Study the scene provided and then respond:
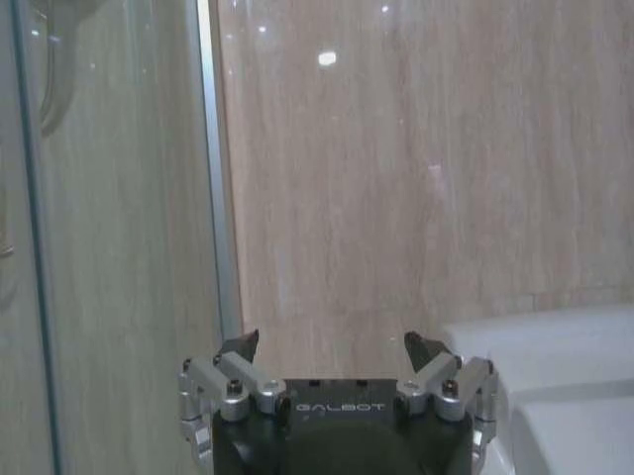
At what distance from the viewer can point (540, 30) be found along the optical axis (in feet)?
1.894

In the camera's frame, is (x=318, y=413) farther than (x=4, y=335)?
No

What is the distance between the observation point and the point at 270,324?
65.1 centimetres

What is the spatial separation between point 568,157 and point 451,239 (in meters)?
0.239

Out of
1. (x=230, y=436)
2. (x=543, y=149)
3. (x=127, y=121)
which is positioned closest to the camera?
(x=230, y=436)

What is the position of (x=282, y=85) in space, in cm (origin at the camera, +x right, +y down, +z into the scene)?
(-7.7, -24.5, 65.3)

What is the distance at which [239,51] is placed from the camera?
26.31 inches

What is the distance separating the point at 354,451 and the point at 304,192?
557mm

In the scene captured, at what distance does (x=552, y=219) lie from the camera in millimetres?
591

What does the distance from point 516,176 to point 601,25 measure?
0.245m

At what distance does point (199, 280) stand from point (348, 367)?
1.065ft

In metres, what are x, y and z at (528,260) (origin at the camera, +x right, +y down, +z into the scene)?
(0.393, 0.023, 0.599)

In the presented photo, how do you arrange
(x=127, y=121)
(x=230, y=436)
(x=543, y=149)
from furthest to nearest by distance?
(x=127, y=121), (x=543, y=149), (x=230, y=436)

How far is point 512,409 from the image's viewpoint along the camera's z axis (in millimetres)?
340

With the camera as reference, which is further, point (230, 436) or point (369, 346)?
point (369, 346)

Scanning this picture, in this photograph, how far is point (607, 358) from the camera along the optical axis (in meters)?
0.355

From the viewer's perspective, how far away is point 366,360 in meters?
0.630

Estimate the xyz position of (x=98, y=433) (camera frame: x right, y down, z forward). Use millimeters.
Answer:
(-466, 298, 665)

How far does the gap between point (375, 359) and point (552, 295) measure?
1.128 feet

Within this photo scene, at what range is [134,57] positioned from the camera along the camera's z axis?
649 millimetres

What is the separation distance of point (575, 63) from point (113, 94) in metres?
0.897

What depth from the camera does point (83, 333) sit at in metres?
0.671

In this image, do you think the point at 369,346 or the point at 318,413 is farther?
the point at 369,346
